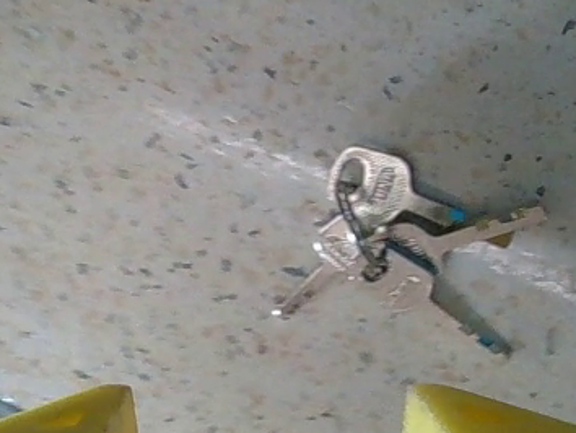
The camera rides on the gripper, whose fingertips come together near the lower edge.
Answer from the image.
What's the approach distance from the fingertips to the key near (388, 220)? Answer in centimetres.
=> 4.6
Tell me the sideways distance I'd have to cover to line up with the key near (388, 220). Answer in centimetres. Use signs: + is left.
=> -2.5
